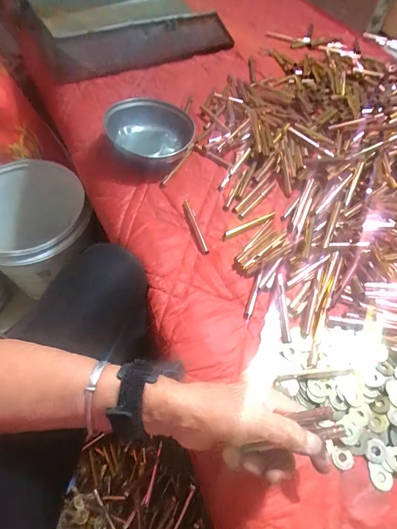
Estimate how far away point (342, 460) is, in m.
0.327
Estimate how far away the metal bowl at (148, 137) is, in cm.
52.5
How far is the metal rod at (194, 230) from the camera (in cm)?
46.3
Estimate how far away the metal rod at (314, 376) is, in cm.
36.2
